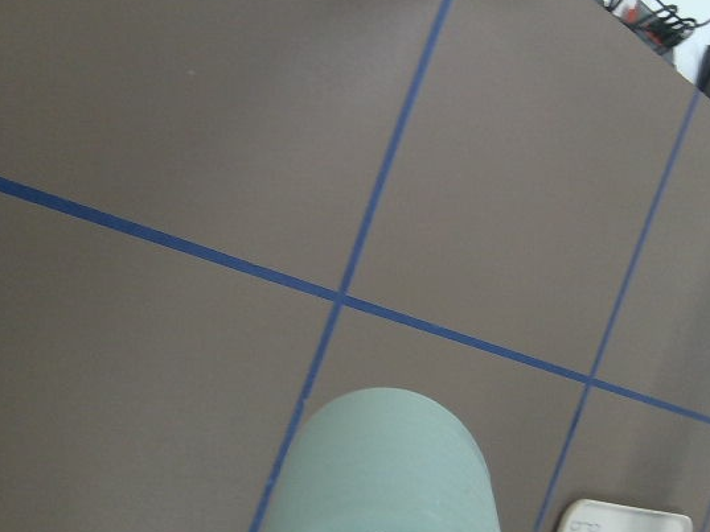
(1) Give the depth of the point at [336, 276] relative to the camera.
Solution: 57.0 cm
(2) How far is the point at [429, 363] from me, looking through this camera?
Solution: 63.9 cm
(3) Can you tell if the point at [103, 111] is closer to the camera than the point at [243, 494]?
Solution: yep
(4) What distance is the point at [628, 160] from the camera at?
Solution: 73.2 cm
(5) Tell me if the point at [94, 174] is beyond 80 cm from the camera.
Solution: nope
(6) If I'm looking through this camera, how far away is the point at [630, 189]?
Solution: 74.2 cm
